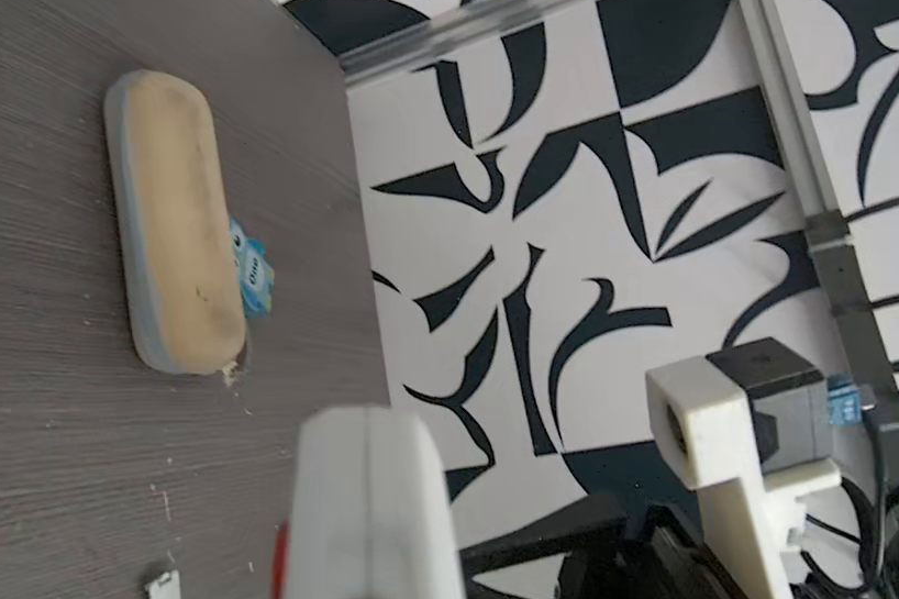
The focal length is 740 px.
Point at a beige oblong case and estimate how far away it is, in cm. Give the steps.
Location: (177, 225)
Edge pixels: (152, 72), (195, 373)
Size in the image = √((195 - 152)² + (373 - 72)²) = 304 px
Physical size ≈ 17.5 cm
Distance = focal length · physical size / size in the image = 740 · 17.5 / 304 = 42.6 cm
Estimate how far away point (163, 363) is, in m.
0.433
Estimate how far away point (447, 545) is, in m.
0.081
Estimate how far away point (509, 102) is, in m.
0.864
